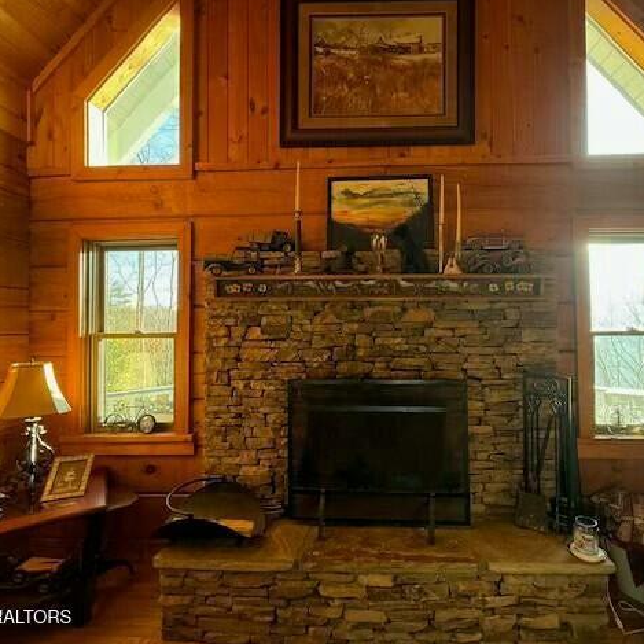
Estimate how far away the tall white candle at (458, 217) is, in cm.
221.3
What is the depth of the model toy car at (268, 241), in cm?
226.6
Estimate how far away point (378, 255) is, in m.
2.193
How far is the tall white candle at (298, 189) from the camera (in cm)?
222.9
